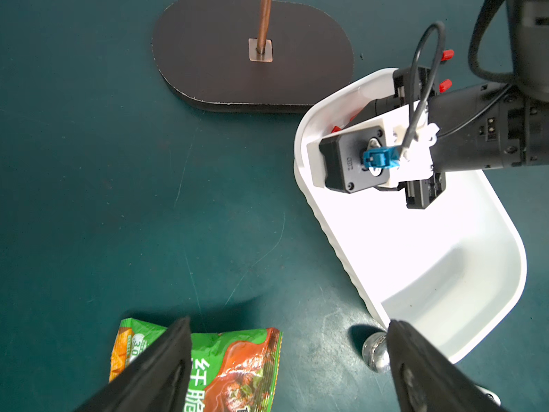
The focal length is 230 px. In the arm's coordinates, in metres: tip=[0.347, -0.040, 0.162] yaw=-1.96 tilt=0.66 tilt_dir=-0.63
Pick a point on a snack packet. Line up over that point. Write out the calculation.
Snack packet: at (234, 358)
Going straight down, the gripper lands at: (266, 281)
Gap right in the picture ≈ -0.028 m
Gap up in the picture ≈ -0.050 m
Picture right, in the arm's axes = (cos(yaw), sin(yaw)) = (cos(-1.96), sin(-1.96)) = (-0.379, -0.925)
Picture up, in the arm's axes = (-sin(yaw), cos(yaw)) = (0.925, -0.379)
Move = gap right × picture right + gap up × picture up = -0.028 × (-0.379, -0.925) + (-0.050) × (0.925, -0.379) = (-0.036, 0.045) m
Target = tip + move = (0.347, -0.040) + (-0.036, 0.045) = (0.311, 0.005) m
Distance to move = √((-0.036)² + 0.045²) = 0.058 m
Lined up before the move (within 0.02 m)? 0.058 ≥ 0.02, so no
